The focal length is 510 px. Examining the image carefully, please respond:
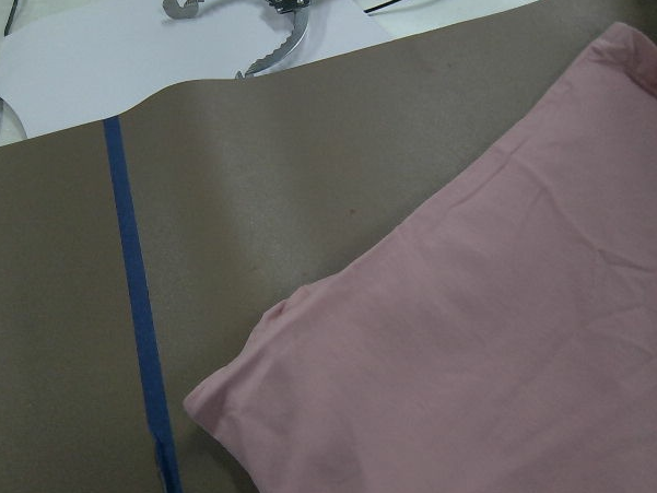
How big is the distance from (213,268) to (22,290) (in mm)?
102

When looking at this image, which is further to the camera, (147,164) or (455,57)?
(455,57)

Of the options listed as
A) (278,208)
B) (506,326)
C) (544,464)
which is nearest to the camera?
(544,464)

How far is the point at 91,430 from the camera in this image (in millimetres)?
233

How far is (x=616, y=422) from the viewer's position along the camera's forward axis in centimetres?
22.3

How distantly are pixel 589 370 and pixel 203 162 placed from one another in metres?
0.232

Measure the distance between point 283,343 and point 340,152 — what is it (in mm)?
120

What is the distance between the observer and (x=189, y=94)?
0.325 meters

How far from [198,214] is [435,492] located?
0.604 feet

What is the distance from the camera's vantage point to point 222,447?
227 millimetres

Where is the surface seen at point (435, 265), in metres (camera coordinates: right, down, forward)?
(0.056, 0.010, 0.264)

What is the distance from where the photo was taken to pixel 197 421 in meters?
0.233

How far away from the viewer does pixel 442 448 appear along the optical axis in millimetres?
223

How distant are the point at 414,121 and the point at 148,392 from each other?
0.694 ft

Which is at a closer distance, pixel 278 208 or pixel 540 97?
pixel 278 208

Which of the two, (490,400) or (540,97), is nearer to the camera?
(490,400)

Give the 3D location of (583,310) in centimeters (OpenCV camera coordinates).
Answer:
(12.4, 3.1, 24.7)

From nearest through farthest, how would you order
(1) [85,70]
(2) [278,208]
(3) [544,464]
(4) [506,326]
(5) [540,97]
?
(3) [544,464]
(4) [506,326]
(2) [278,208]
(5) [540,97]
(1) [85,70]

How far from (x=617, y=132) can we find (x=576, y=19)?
3.83 inches

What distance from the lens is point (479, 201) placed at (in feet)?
0.922

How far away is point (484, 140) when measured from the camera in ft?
0.985

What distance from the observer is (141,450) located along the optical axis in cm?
22.8

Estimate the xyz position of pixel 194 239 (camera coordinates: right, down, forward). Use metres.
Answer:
(-0.073, -0.004, 0.278)
